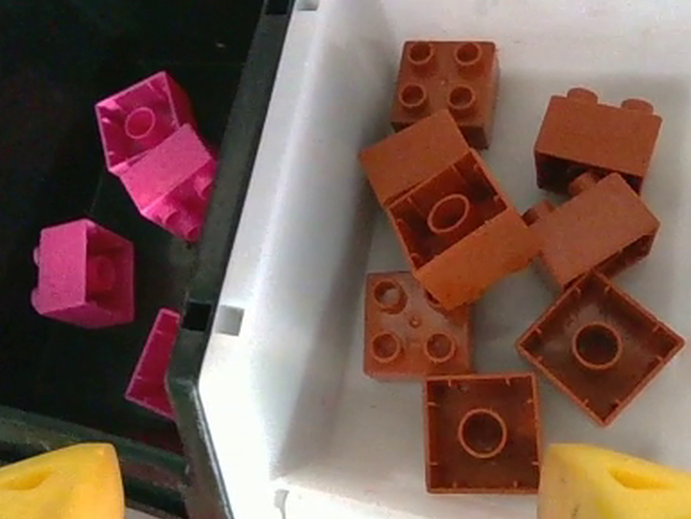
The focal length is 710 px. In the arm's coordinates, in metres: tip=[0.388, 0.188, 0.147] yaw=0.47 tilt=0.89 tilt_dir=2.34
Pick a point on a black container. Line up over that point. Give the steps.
Black container: pixel (88, 8)
Where the gripper would land: (465, 490)
Error right in the picture ≈ -0.126 m
Error up in the picture ≈ 0.173 m
Picture right, in the arm's axes = (cos(yaw), sin(yaw)) = (cos(0.47), sin(0.47)) = (0.892, 0.453)
Picture up, in the arm's axes = (-sin(yaw), cos(yaw)) = (-0.453, 0.892)
Move = error right × picture right + error up × picture up = -0.126 × (0.892, 0.453) + 0.173 × (-0.453, 0.892) = (-0.191, 0.097) m
Goal = tip + move = (0.388, 0.188) + (-0.191, 0.097) = (0.197, 0.285) m
Distance to move = √((-0.191)² + 0.097²) = 0.214 m
Lined up to begin with (within 0.02 m)? 0.214 ≥ 0.02, so no
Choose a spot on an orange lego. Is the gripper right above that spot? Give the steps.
Orange lego: pixel (453, 76)
Where the gripper would land: (465, 490)
Error right in the picture ≈ 0.006 m
Error up in the picture ≈ 0.128 m
Picture right, in the arm's axes = (cos(yaw), sin(yaw)) = (cos(0.47), sin(0.47)) = (0.892, 0.453)
Picture up, in the arm's axes = (-sin(yaw), cos(yaw)) = (-0.453, 0.892)
Move = error right × picture right + error up × picture up = 0.006 × (0.892, 0.453) + 0.128 × (-0.453, 0.892) = (-0.053, 0.117) m
Goal = tip + move = (0.388, 0.188) + (-0.053, 0.117) = (0.335, 0.305) m
Distance to move = √((-0.053)² + 0.117²) = 0.128 m
Lined up (within 0.02 m)? 0.128 ≥ 0.02, so no
